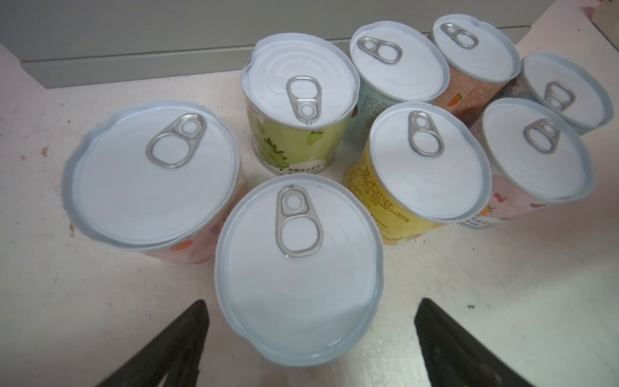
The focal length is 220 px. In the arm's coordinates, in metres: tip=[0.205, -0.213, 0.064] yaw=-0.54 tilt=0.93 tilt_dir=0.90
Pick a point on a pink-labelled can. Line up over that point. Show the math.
Pink-labelled can: at (536, 151)
Where the gripper would land: (309, 315)
Gap right in the picture ≈ 0.149 m
Gap up in the picture ≈ 0.087 m
Picture right, in the arm's axes = (cos(yaw), sin(yaw)) = (cos(-0.54), sin(-0.54)) = (0.858, -0.514)
Picture up, in the arm's axes = (-sin(yaw), cos(yaw)) = (0.514, 0.858)
Move = gap right · picture right + gap up · picture up = 0.149 · (0.858, -0.514) + 0.087 · (0.514, 0.858) = (0.173, -0.002) m
Target = tip + move = (0.205, -0.213) + (0.173, -0.002) = (0.378, -0.215) m
Length of the move = √(0.173² + (-0.002)²) = 0.173 m
Already lined up (within 0.02 m)? 0.173 ≥ 0.02, so no
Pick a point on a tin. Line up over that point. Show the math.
Tin: at (299, 77)
Where the gripper would land: (309, 315)
Gap right in the picture ≈ -0.008 m
Gap up in the picture ≈ 0.124 m
Picture right, in the arm's axes = (cos(yaw), sin(yaw)) = (cos(-0.54), sin(-0.54)) = (0.858, -0.514)
Picture up, in the arm's axes = (-sin(yaw), cos(yaw)) = (0.514, 0.858)
Move = gap right · picture right + gap up · picture up = -0.008 · (0.858, -0.514) + 0.124 · (0.514, 0.858) = (0.057, 0.111) m
Target = tip + move = (0.205, -0.213) + (0.057, 0.111) = (0.262, -0.102) m
Length of the move = √(0.057² + 0.111²) = 0.125 m
Already lined up (within 0.02 m)? 0.125 ≥ 0.02, so no
